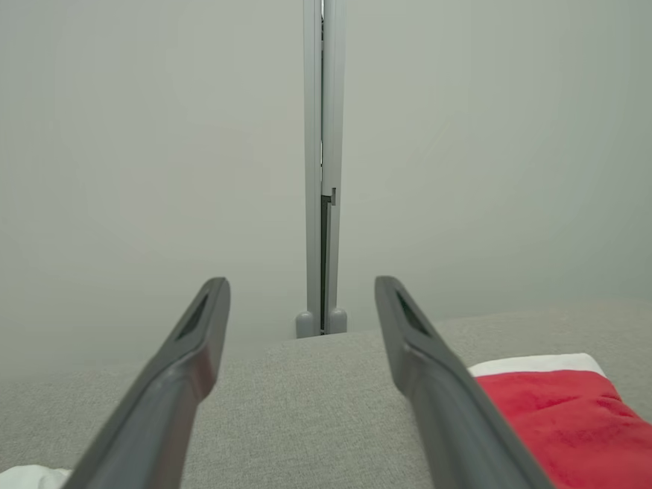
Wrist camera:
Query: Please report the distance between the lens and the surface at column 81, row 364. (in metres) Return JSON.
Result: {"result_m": 0.667}
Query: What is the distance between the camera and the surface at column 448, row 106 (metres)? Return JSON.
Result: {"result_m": 0.715}
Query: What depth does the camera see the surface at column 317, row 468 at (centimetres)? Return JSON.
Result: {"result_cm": 25.5}
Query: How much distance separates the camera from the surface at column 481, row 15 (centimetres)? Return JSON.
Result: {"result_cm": 68.1}
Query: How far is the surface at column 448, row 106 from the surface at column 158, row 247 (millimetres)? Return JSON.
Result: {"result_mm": 601}
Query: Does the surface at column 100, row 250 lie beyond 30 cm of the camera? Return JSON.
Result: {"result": true}
